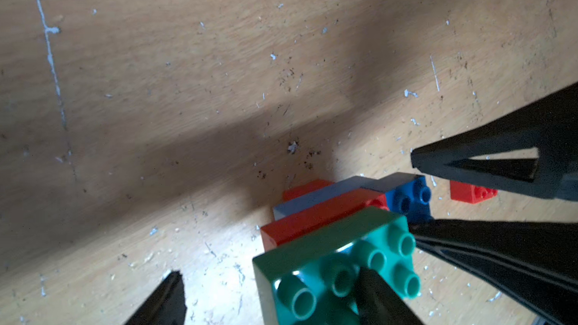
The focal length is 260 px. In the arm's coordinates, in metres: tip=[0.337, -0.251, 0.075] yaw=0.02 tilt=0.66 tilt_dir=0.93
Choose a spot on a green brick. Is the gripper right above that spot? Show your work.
Green brick: pixel (307, 272)
Going straight down, the gripper lands at: (266, 283)
Error right in the image ≈ 0.009 m
Error up in the image ≈ 0.008 m
Image right, in the arm's axes = (cos(yaw), sin(yaw)) = (cos(0.02), sin(0.02)) = (1.000, 0.020)
Image up, in the arm's axes = (-sin(yaw), cos(yaw)) = (-0.020, 1.000)
Move = error right * image right + error up * image up = 0.009 * (1.000, 0.020) + 0.008 * (-0.020, 1.000) = (0.009, 0.008) m
New position = tip + move = (0.337, -0.251) + (0.009, 0.008) = (0.346, -0.243) m
Length of the move = sqrt(0.009^2 + 0.008^2) = 0.012 m
Lined up (within 0.02 m)? 0.012 < 0.02, so yes
